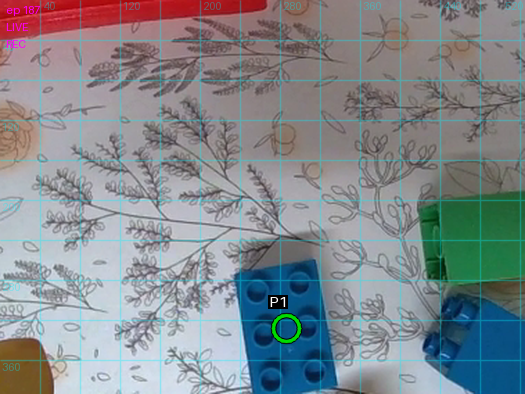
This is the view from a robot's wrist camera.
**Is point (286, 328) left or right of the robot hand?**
Left!

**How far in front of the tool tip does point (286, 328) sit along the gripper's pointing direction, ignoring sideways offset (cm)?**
Around 9 centimetres to go.

